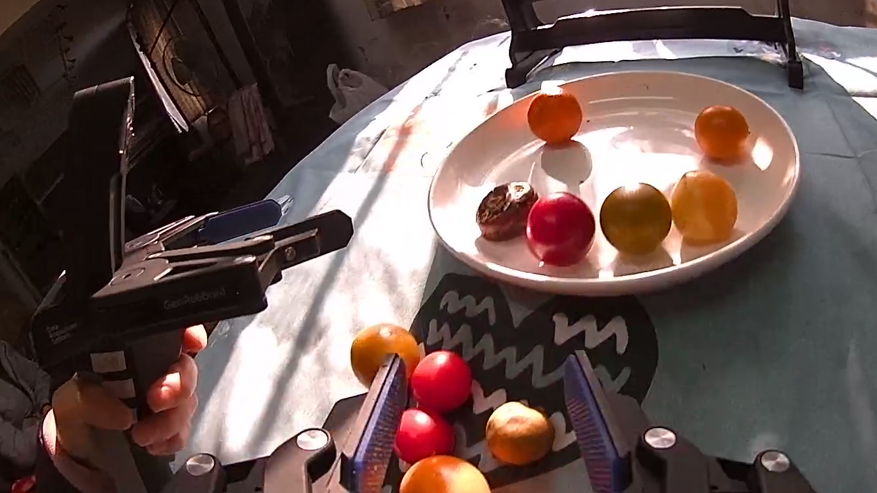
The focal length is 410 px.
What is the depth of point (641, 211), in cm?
19.1
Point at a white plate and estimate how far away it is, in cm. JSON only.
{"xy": [649, 146], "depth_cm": 28.5}
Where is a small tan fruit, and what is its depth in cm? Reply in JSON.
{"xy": [519, 433], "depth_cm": 15.2}
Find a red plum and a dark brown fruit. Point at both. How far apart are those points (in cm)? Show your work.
Red plum: pixel (560, 229), depth ~ 20.6 cm
Dark brown fruit: pixel (505, 211), depth ~ 24.5 cm
Gap in the image plane ~ 3.0 cm
Depth gap = 24.5 - 20.6 = 3.9 cm
Straight-line distance = sqrt(gap in the image plane**2 + depth gap**2) = sqrt(3.0**2 + 3.9**2) = 4.9 cm
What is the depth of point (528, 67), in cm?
50.1
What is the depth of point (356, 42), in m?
1.464
